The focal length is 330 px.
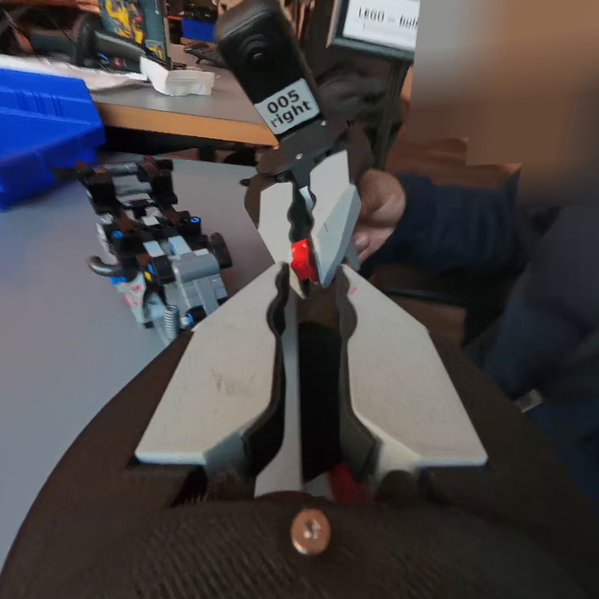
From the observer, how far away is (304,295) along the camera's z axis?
163mm

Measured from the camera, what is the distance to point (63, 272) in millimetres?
301

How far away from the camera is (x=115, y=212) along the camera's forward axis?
235mm

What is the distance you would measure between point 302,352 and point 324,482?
0.095 metres

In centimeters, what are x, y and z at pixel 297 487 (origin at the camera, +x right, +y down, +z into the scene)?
(-0.1, 10.0, 17.9)

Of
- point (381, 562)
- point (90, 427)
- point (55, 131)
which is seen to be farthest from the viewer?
point (55, 131)

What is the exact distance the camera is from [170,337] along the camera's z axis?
8.17 inches

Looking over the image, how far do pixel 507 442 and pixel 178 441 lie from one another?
0.065 metres

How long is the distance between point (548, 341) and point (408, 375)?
17.9cm

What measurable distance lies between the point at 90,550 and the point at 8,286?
0.310 m

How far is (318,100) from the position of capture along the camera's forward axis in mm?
242

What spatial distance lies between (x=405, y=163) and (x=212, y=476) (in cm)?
342.6

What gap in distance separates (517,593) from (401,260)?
323mm

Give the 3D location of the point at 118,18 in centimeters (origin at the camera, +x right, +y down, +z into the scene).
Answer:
(-36.5, -56.9, 69.2)

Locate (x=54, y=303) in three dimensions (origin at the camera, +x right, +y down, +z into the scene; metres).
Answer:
(-0.191, 0.003, 0.271)

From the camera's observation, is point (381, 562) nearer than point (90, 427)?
Yes

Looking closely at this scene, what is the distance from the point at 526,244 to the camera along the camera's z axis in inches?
13.45

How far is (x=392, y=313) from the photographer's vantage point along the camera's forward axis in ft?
0.331

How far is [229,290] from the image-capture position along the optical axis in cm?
30.4

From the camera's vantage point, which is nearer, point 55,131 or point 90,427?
point 90,427

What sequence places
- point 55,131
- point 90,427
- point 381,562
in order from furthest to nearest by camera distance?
point 55,131 → point 90,427 → point 381,562

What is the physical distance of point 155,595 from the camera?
0.147 ft

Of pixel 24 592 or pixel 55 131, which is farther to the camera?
pixel 55 131
